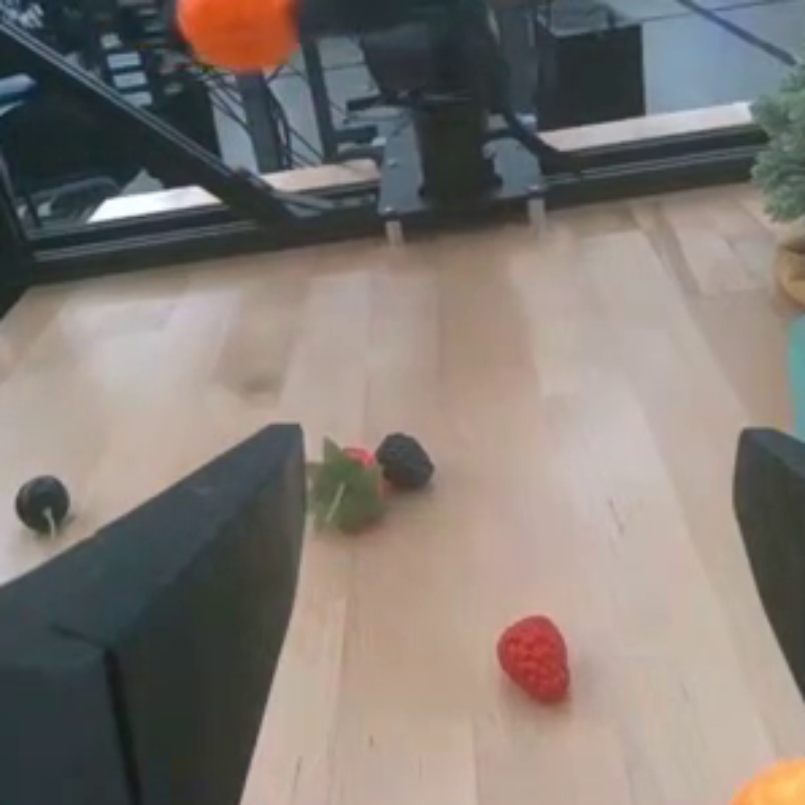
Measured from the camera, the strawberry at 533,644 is 11.7 in away.
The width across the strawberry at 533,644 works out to 1.1 in.
